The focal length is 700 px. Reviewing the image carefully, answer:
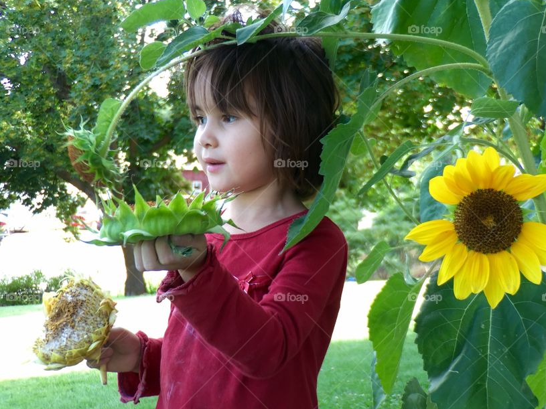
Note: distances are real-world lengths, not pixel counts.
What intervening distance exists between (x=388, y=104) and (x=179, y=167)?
1.18 metres

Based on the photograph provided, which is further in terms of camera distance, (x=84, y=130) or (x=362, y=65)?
(x=362, y=65)

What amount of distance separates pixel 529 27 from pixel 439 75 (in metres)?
0.19

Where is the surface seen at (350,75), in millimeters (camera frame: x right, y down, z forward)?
(296, -495, 2684)

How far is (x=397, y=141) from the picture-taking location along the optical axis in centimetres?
276

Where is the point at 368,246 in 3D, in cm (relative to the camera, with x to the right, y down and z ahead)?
(45, 19, 327)

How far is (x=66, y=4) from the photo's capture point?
3.13 meters

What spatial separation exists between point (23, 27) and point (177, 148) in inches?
37.0

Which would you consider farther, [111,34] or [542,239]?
[111,34]

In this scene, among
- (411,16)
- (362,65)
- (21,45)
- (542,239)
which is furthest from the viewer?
(21,45)

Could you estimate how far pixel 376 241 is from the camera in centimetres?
330

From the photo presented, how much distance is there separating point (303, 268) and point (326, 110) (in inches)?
8.3

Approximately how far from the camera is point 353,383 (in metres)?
2.34

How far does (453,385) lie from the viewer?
0.48 meters

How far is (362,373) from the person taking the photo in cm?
245

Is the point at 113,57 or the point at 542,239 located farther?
the point at 113,57

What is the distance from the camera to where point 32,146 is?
312cm

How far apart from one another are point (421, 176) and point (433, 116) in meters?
2.33

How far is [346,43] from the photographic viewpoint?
8.60 ft

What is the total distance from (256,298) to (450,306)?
20 cm

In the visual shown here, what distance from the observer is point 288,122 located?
67cm

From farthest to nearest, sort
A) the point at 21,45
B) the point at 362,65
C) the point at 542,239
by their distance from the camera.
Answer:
1. the point at 21,45
2. the point at 362,65
3. the point at 542,239

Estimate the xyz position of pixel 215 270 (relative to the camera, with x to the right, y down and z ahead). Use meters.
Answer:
(-0.04, 0.04, 0.48)
